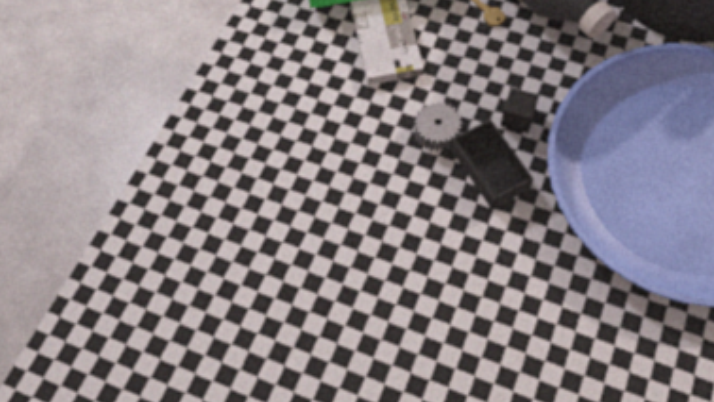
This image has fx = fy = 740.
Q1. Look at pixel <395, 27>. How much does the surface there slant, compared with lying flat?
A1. 0°

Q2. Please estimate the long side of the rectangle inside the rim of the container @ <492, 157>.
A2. 6 cm

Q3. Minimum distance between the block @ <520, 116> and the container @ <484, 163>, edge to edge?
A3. 1 cm

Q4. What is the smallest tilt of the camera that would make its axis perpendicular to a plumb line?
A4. 64°

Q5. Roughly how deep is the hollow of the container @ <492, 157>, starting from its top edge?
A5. 2 cm

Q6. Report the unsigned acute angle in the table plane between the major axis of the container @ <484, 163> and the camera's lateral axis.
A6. 62°

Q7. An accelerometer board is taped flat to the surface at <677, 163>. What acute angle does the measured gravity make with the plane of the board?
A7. 90°

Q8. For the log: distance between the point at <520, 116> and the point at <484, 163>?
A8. 5 cm

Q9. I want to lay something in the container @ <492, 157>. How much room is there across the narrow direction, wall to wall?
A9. 3 cm

